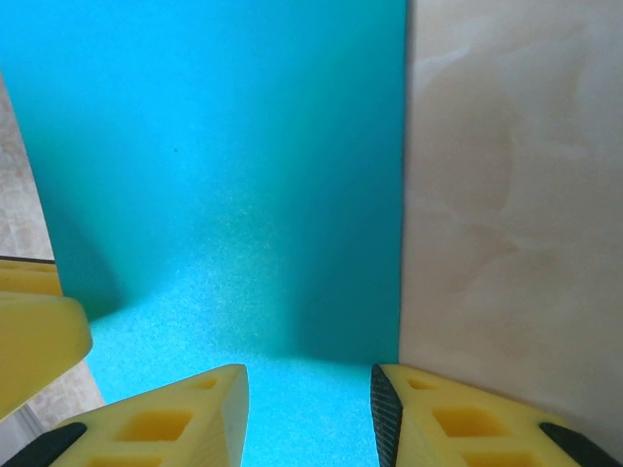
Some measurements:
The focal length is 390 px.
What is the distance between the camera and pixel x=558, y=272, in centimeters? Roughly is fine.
I'd say 6cm.
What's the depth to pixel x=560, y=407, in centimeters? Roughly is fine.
Looks like 7cm.
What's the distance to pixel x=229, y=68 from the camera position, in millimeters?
It's about 89mm away.
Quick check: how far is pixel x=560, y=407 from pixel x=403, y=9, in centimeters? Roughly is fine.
Just about 8cm.
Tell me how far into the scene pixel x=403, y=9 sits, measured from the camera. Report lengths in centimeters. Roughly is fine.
7cm or so.
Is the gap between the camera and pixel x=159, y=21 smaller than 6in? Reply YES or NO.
YES.
